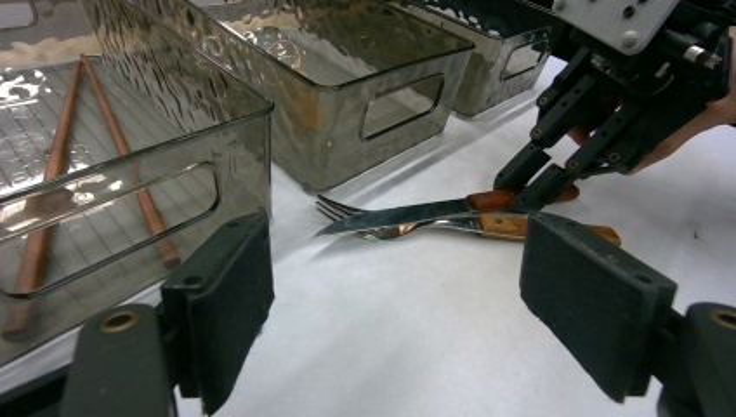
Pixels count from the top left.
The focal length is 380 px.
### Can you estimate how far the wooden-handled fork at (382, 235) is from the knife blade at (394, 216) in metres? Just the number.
0.016

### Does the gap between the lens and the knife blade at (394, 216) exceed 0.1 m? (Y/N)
Y

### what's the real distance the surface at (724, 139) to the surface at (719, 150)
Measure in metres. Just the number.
0.037

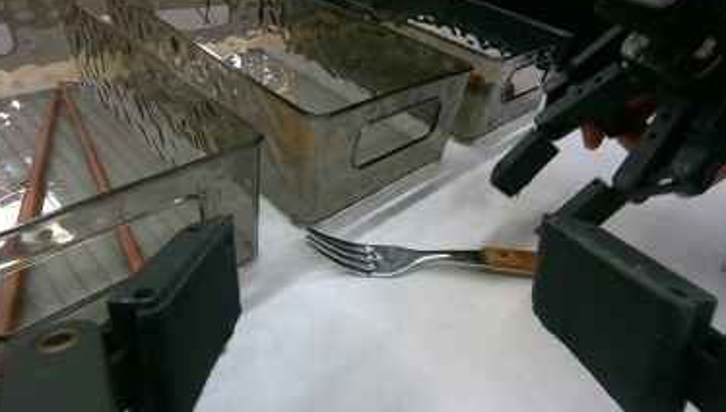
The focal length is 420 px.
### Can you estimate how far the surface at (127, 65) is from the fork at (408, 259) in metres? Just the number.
0.213

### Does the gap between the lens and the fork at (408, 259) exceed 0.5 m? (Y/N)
N

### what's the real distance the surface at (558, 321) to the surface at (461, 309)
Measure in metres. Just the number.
0.137

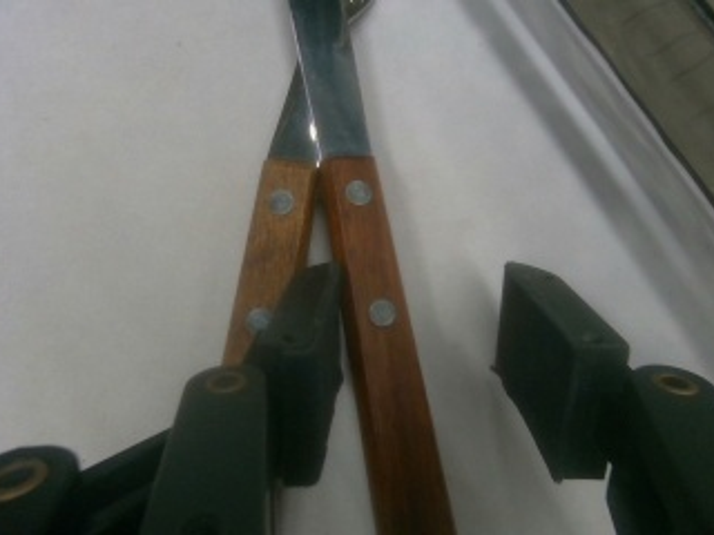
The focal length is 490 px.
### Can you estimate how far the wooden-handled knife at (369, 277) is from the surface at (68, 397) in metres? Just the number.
0.081

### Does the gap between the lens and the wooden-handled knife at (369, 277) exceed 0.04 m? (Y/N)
Y

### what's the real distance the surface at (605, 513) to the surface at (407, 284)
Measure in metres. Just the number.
0.067

